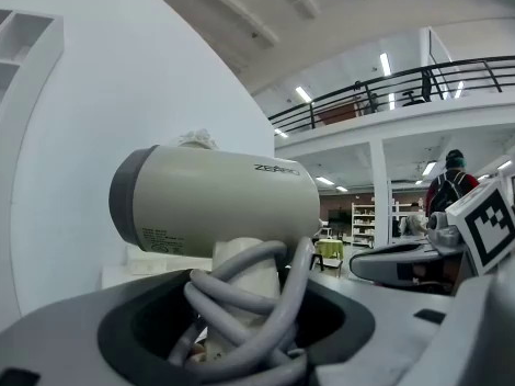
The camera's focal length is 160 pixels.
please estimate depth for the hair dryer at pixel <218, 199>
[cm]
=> The camera is 9.5cm from the hair dryer at pixel <218, 199>.
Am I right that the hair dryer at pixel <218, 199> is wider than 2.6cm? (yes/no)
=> Yes
